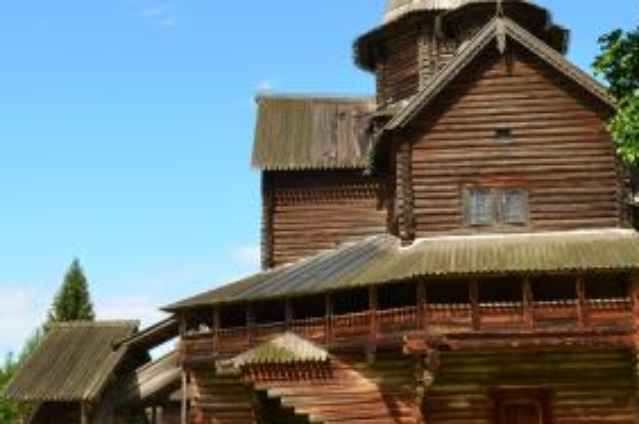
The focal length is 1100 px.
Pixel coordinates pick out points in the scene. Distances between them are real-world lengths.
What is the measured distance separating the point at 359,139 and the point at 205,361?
35.1 feet

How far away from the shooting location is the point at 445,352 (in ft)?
94.1

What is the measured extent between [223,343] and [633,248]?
12210mm

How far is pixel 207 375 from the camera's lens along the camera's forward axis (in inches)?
1363

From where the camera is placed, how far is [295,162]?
38.8m

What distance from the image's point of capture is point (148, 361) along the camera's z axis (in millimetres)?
38886

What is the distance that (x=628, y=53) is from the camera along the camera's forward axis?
15.7m

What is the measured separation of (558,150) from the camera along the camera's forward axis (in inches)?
1210

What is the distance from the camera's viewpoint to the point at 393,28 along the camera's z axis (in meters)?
38.4

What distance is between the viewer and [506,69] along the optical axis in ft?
102

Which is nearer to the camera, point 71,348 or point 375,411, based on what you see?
point 375,411

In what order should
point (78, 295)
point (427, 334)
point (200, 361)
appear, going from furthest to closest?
point (78, 295) → point (200, 361) → point (427, 334)

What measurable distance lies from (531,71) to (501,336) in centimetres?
785

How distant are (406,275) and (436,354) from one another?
7.16ft

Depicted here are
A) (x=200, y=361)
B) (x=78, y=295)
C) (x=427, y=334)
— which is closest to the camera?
(x=427, y=334)

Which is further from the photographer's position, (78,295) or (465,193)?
(78,295)

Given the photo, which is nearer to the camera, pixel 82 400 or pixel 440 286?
pixel 440 286

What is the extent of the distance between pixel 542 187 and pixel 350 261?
5.99m

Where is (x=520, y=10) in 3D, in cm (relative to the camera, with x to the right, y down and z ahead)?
(644, -648, 3508)

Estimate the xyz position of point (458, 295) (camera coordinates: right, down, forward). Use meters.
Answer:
(3.80, 2.27, 30.40)

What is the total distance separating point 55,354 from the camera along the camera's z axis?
38834 millimetres

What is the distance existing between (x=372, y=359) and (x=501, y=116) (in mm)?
7713

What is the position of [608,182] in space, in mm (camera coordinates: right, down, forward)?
(7953, -831, 30547)
